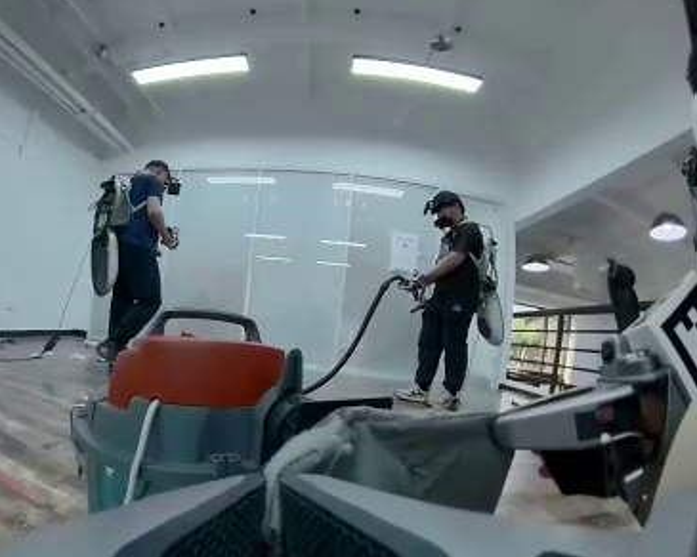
Locate the vacuum cleaner with one point. Answer: x=186, y=414
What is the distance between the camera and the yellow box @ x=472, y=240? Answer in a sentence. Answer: I can't find the yellow box in this picture.
Can you tell how far the spot at pixel x=209, y=447 is from the camera? Answer in a sentence. Answer: It's 0.7 feet away.
Range to the spot at pixel x=296, y=182? Tell me briefly. Answer: Estimated at 11.9 feet.
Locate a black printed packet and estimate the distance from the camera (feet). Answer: I can't spot any black printed packet.
